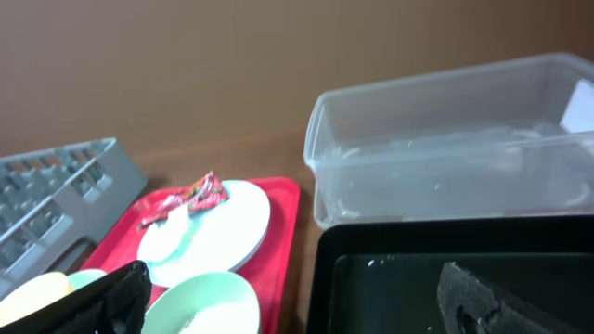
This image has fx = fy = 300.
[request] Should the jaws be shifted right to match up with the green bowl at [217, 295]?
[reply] No.
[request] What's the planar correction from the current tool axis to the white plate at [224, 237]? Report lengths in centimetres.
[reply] You'd move 9.5 cm to the left and 18.2 cm down.
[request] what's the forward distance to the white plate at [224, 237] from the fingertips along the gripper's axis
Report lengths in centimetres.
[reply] Around 25.5 cm to go.
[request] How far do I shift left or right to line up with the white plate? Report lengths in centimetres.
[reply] Looks like 9.5 cm to the left.
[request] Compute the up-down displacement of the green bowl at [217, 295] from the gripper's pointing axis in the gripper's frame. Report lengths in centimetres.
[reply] 17.2 cm down.
